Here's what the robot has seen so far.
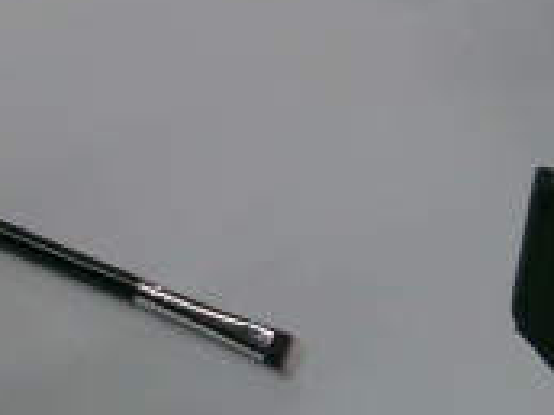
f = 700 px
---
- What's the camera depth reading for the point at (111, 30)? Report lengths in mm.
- 281mm.
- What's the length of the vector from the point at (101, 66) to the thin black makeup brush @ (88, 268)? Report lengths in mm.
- 98mm.
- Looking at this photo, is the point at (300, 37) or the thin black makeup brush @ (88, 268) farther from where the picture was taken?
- The point at (300, 37).
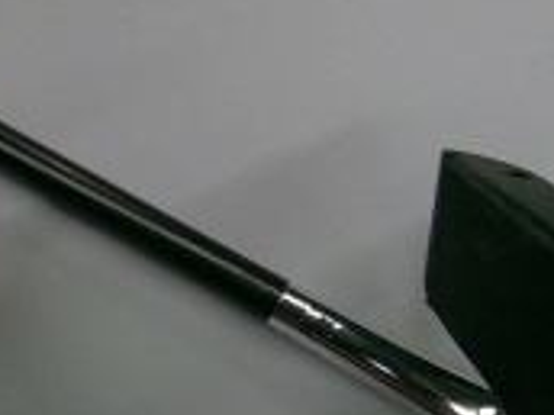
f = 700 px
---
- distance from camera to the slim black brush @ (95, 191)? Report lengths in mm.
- 114mm.
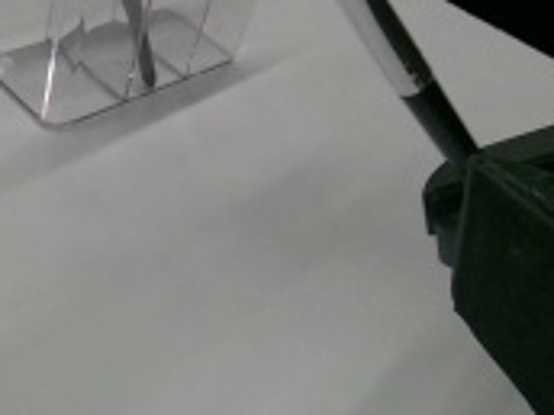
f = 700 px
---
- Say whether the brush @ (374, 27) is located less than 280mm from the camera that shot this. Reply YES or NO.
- YES.
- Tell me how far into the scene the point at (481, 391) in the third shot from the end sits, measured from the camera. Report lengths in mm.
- 214mm.
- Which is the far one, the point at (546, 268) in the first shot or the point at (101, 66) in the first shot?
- The point at (101, 66) in the first shot.
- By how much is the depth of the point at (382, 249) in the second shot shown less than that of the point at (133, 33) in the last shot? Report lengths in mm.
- 161mm.
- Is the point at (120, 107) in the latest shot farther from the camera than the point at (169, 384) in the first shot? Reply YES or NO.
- YES.
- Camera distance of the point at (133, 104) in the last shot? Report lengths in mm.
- 318mm.
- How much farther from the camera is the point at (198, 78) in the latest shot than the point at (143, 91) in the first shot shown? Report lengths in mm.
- 88mm.
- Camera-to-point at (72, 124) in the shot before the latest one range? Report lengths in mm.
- 121mm.
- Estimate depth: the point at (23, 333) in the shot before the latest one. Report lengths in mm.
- 108mm.
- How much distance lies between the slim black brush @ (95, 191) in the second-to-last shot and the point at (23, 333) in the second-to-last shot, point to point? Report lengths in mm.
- 26mm.
